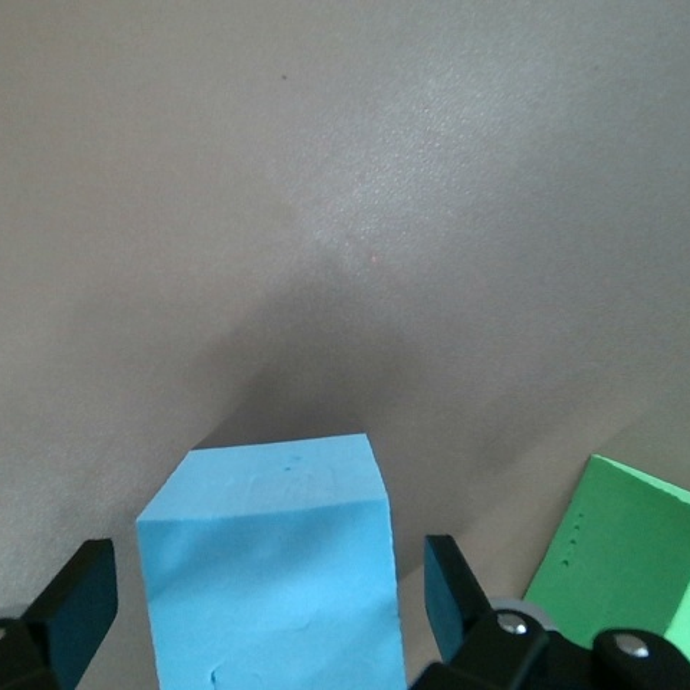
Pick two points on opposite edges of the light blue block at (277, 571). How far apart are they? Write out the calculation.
Actual size ~ 6.0 cm
Edges: (145, 584), (393, 560)
Size in the image = sqrt((393 - 145)**2 + (584 - 560)**2) = 249 px
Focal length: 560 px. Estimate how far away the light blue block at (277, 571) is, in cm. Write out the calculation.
Depth = focal length * actual size / size in the image = 560 * 6.0 / 249 = 13.5 cm
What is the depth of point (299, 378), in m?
0.187
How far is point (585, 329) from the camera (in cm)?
18.4
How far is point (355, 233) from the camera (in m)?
0.182
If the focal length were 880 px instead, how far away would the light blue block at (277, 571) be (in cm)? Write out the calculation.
Depth = focal length * actual size / size in the image = 880 * 6.0 / 249 = 21.2 cm
